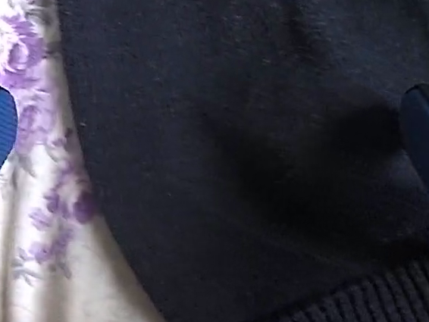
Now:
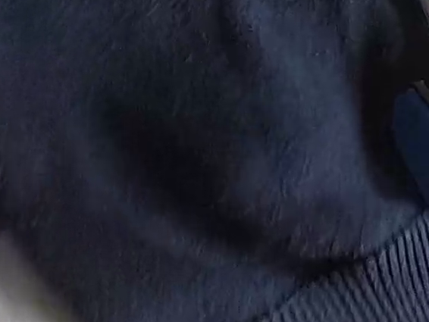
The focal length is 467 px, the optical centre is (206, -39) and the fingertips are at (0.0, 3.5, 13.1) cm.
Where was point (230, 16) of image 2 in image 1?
[299, 22]
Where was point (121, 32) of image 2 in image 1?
[211, 49]
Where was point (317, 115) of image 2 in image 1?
[393, 99]
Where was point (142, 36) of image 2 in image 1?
[227, 49]
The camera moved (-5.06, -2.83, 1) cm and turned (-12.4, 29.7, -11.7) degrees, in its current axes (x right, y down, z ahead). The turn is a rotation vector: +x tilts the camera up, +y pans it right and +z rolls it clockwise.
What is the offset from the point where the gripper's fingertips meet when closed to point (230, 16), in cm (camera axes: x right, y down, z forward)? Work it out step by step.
Same point in image 1: (299, 22)
Lens distortion: small
Without the rotation = (299, 22) rotated by (12.4, -29.7, 11.7) degrees = (47, -89)
Disparity in x = 47 - 230 = -183 px
Pixels from centre = 47 - 206 = -159 px
Depth = (focal length * move right - pixels from centre * move ahead) / disparity = (467 * (-5.06) - (-159) * 1) / (-183) = (-2363.02 - (-159)) / (-183) = -2204.02 / (-183) = 12.0 cm
Right of the camera = (x - centre x) * depth / focal length = (230 - 206) * 12.0 / 467 = 0.6 cm
Down from the camera = (y - centre y) * depth / focal length = (16 - (-39)) * 12.0 / 467 = 1.4 cm
From the fingertips = (right, down, depth) - fingertips = (0.6, 1.4, 12.0) - (0.0, 3.5, 13.1) = (0.6, -2.1, -1.1) cm
Would closing now pinch that exact spot? no
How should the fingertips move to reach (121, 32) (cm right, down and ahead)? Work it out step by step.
Same point in image 1: (211, 49)
Lens distortion: small
Without the rotation = (211, 49) rotated by (12.4, -29.7, 11.7) degrees = (-61, -78)
Disparity in x = -61 - 121 = -182 px
Pixels from centre = -61 - 206 = -267 px
Depth = (focal length * move right - pixels from centre * move ahead) / disparity = (467 * (-5.06) - (-267) * 1) / (-182) = (-2363.02 - (-267)) / (-182) = -2096.02 / (-182) = 11.5 cm
Right of the camera = (x - centre x) * depth / focal length = (121 - 206) * 11.5 / 467 = -2.1 cm
Down from the camera = (y - centre y) * depth / focal length = (32 - (-39)) * 11.5 / 467 = 1.7 cm
From the fingertips = (right, down, depth) - fingertips = (-2.1, 1.7, 11.5) - (0.0, 3.5, 13.1) = (-2.1, -1.8, -1.6) cm
Would closing now pinch that exact spot? no
